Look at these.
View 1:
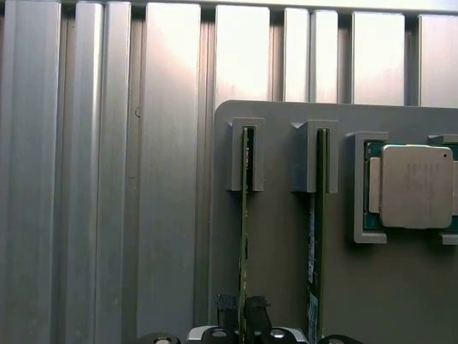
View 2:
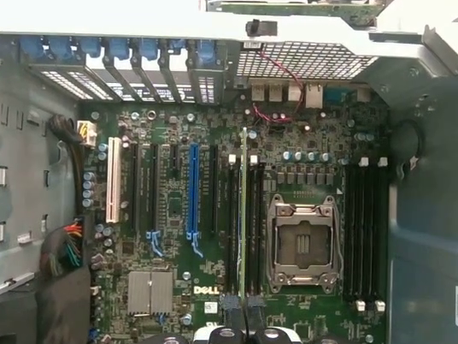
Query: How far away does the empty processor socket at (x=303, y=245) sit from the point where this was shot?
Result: 351 millimeters
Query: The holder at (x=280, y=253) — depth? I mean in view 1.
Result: 182 millimeters
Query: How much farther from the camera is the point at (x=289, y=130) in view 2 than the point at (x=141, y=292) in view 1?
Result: 175 millimeters
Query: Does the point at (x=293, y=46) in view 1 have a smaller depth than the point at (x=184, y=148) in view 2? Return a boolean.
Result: true
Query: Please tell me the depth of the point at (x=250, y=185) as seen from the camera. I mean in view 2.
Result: 351 millimeters
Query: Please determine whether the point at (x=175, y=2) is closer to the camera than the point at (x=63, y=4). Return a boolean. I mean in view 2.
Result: false
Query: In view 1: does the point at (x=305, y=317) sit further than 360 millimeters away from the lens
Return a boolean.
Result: false
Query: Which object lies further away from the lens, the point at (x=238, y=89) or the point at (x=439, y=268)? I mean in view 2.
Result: the point at (x=238, y=89)
